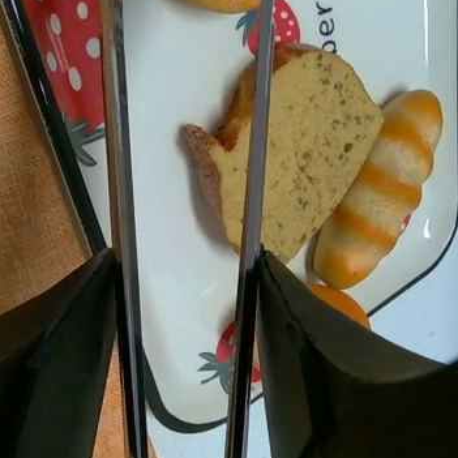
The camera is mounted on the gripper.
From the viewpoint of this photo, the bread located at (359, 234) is 29.2 centimeters away.
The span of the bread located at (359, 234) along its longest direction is 13.0 centimeters.
